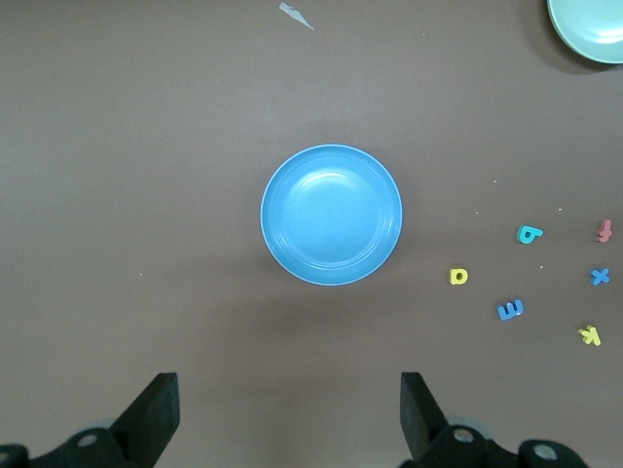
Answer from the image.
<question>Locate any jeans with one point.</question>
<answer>not in frame</answer>
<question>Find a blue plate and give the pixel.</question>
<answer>x=331, y=215</answer>
